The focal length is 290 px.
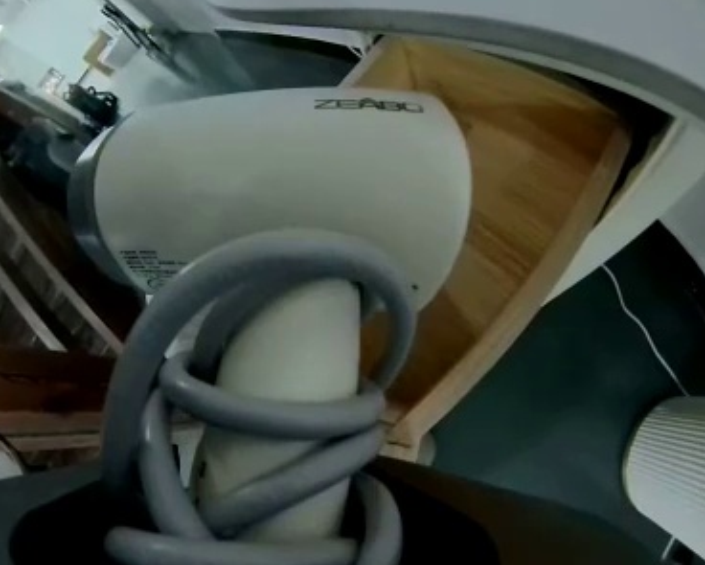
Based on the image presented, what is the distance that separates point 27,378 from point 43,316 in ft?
0.775

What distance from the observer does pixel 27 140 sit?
2.384 feet

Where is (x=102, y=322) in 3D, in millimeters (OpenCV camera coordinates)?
(-761, 121, 667)

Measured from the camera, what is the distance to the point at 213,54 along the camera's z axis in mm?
1499

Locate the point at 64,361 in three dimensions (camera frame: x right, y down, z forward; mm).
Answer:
(-530, 149, 353)

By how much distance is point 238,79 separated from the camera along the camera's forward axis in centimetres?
131.5

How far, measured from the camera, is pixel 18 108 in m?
0.826

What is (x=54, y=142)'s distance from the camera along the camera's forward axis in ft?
2.855

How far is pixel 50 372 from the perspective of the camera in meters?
0.312

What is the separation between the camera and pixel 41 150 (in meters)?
0.782

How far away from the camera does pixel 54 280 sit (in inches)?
24.39
